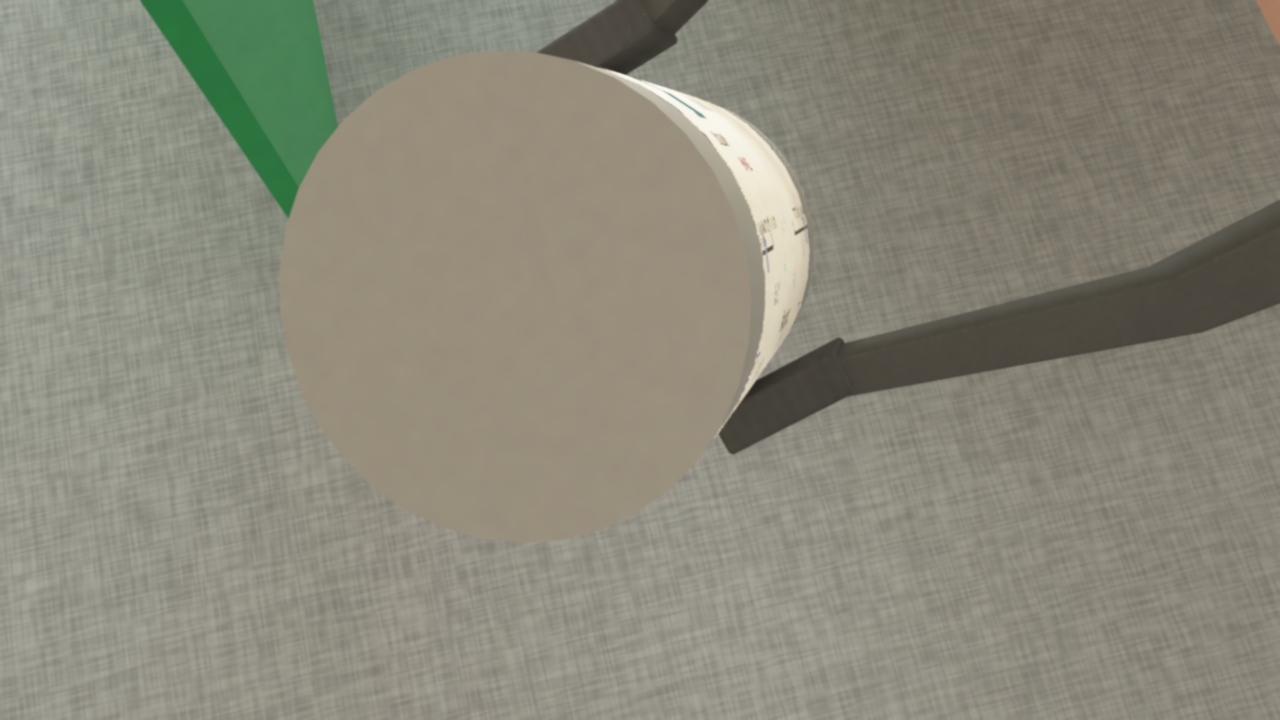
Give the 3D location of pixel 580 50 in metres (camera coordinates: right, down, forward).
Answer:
(-0.010, -0.052, 0.206)

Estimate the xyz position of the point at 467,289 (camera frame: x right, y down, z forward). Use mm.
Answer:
(-22, -9, 152)

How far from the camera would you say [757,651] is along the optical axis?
40.32 inches

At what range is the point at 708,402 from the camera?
0.484ft

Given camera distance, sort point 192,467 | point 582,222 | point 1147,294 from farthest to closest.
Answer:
point 192,467 → point 1147,294 → point 582,222

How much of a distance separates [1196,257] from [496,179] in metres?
0.12

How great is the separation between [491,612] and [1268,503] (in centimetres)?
68.3

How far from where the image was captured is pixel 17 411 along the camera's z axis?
1086 millimetres

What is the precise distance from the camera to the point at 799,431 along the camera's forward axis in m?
1.08

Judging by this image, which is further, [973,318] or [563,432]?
[973,318]

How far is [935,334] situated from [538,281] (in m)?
0.08

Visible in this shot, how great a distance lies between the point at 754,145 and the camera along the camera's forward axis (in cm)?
20.3

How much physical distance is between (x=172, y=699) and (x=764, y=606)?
502 mm

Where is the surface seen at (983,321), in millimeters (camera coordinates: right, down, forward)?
(57, -6, 202)

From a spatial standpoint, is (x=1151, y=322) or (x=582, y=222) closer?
(x=582, y=222)

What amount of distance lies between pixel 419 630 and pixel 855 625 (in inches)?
14.57

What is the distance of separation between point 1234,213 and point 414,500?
1158mm

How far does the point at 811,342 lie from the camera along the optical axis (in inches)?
43.51

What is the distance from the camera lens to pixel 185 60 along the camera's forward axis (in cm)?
69.9

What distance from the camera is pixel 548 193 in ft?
0.48

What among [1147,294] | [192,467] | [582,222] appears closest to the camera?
[582,222]

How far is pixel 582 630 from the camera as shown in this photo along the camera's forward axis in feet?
3.38

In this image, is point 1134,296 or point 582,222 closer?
point 582,222
